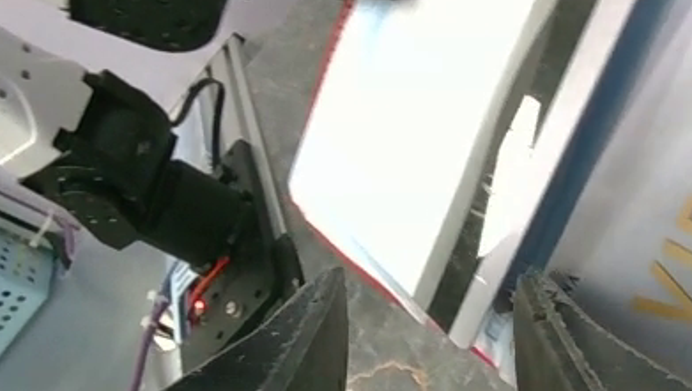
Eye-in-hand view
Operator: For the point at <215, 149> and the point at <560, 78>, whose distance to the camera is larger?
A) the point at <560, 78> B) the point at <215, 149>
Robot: B)
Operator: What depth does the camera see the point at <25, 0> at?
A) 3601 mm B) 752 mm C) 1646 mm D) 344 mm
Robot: B)
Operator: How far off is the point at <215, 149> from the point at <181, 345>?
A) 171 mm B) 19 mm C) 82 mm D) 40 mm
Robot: A)
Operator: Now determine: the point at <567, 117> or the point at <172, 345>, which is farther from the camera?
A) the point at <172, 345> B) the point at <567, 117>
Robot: A)
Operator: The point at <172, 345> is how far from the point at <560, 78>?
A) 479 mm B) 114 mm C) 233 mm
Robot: A)
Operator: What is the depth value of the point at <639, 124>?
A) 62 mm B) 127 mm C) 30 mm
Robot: B)
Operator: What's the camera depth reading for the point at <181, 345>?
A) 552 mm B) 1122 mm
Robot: A)
